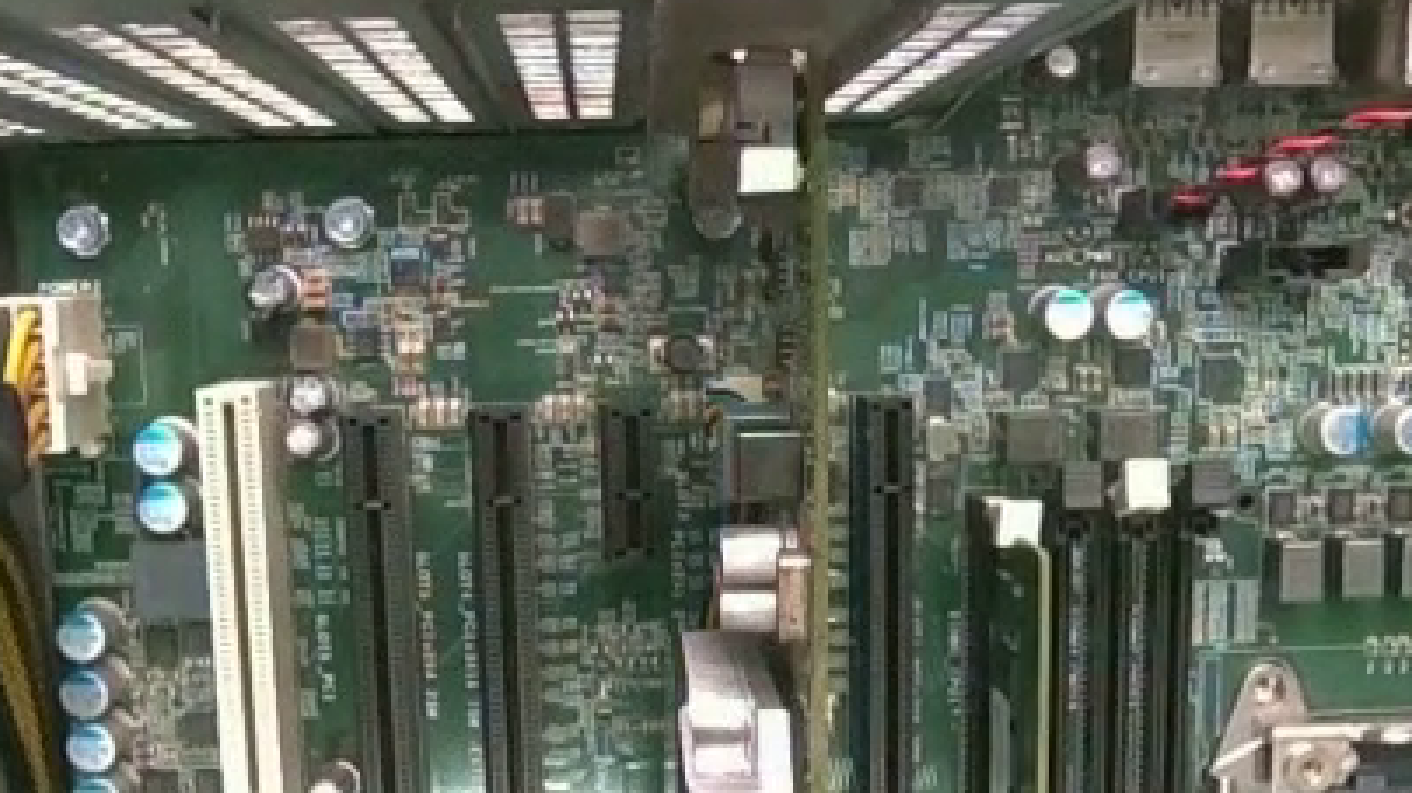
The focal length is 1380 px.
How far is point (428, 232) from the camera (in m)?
0.220
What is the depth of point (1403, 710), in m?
0.237
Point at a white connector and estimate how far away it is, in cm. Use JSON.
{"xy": [235, 413], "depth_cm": 20.8}
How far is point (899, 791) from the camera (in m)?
0.232
